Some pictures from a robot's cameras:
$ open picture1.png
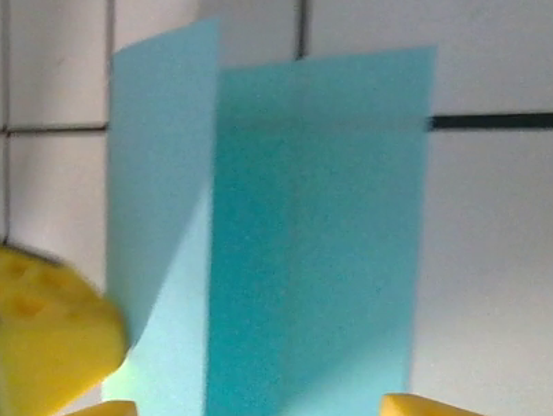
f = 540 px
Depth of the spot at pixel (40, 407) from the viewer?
About 0.141 metres.
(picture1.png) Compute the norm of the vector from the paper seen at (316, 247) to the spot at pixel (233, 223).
About 0.034 metres.
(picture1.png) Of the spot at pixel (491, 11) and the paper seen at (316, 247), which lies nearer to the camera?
The spot at pixel (491, 11).
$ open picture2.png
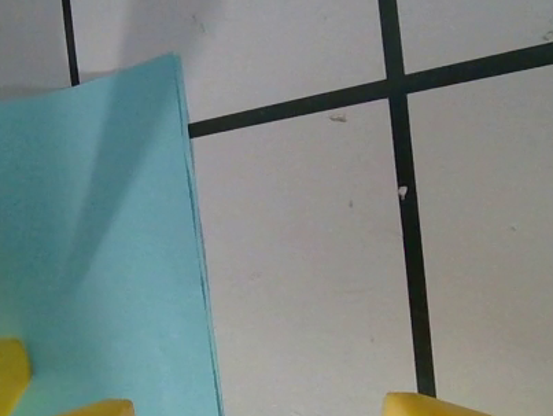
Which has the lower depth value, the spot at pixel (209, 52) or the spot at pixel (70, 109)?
The spot at pixel (209, 52).
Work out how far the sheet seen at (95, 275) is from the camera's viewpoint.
About 0.168 metres.
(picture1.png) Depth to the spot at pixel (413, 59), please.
About 0.140 metres.
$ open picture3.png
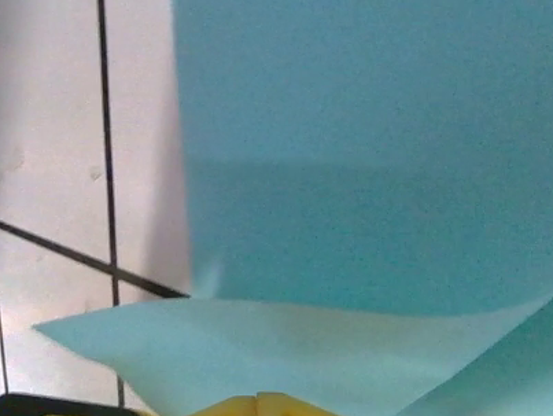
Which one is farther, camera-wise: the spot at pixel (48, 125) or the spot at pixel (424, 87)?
The spot at pixel (48, 125).
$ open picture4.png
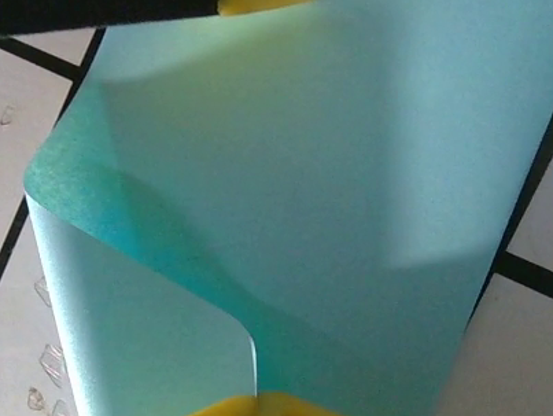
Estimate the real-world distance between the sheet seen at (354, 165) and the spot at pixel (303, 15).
About 0.032 metres.
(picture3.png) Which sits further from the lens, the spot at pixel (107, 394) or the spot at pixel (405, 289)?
The spot at pixel (107, 394).
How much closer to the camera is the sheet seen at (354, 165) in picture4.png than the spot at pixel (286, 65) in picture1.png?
0.066 metres.
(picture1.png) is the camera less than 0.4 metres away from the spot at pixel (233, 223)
Yes.
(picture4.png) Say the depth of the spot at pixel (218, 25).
About 0.112 metres.
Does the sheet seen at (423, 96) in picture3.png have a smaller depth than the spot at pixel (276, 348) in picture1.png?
Yes.
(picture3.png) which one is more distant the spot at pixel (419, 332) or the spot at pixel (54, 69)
The spot at pixel (54, 69).
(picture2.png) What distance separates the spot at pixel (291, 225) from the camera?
About 0.131 metres.
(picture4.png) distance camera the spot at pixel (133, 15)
About 0.073 metres.
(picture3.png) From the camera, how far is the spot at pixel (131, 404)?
About 0.172 metres.
